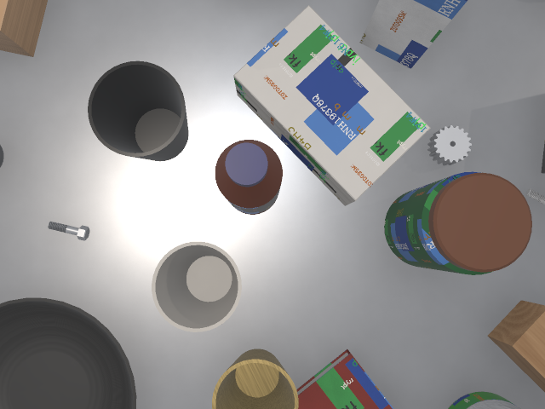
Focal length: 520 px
Prompt: Distance from the cup at pixel column 255, row 384 to the gear at pixel column 449, row 145?
Response: Approximately 301 millimetres

Prompt: Give me the range from the camera to the gear at pixel column 449, row 145.
Response: Approximately 512 millimetres

Prompt: Work out how far the cup at pixel column 255, row 384 is from the camera's viewpoint.
Response: Approximately 509 millimetres

Prompt: Taking depth into account, what's the distance between the bolt at pixel column 71, row 230 and the point at column 531, row 390?
Response: Approximately 481 millimetres

Prompt: Work out how far the point at column 344, row 104 is from the point at column 523, row 303.
Response: Approximately 265 millimetres

Prompt: Of the point at column 111, row 45 and the point at column 503, row 214, which one is farther from the camera?
Response: The point at column 111, row 45

Prompt: Guess how far the bolt at pixel column 71, row 230 is from the lens.
Response: Approximately 512 millimetres

Prompt: Say the depth of the point at column 344, row 104.
Response: Approximately 469 millimetres

